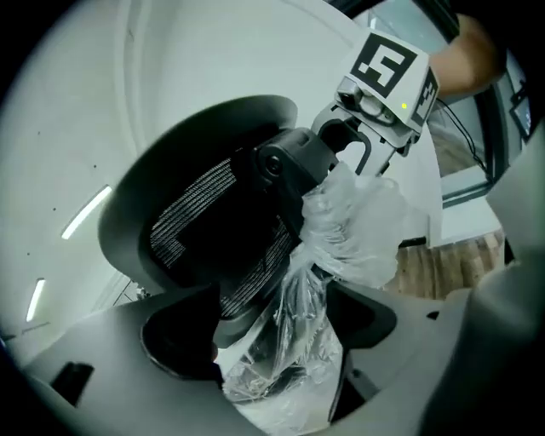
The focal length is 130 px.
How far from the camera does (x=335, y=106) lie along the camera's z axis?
13.3 centimetres

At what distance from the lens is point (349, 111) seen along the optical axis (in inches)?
4.64
